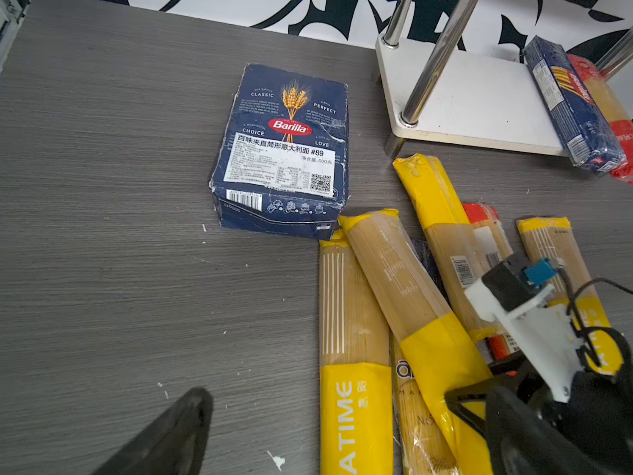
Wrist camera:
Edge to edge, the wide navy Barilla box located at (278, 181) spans 0.14 m.
